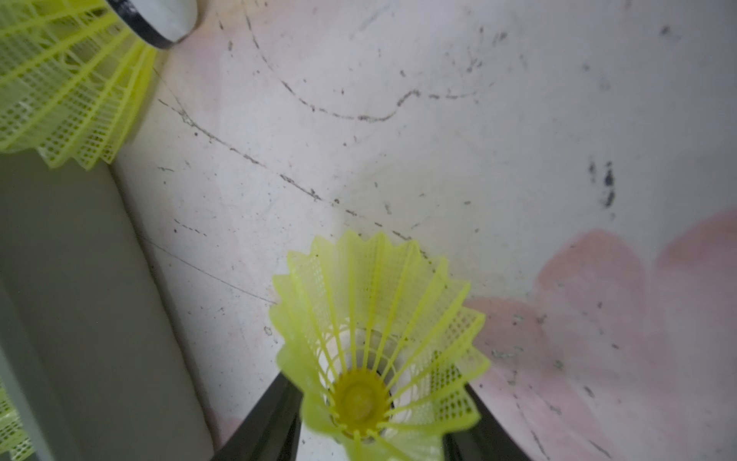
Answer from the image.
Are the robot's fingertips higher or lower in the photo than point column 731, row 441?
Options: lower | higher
higher
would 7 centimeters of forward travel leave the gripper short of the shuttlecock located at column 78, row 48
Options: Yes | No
No
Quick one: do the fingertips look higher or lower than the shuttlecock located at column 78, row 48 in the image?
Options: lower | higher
lower
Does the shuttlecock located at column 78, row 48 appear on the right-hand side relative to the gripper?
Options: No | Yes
No
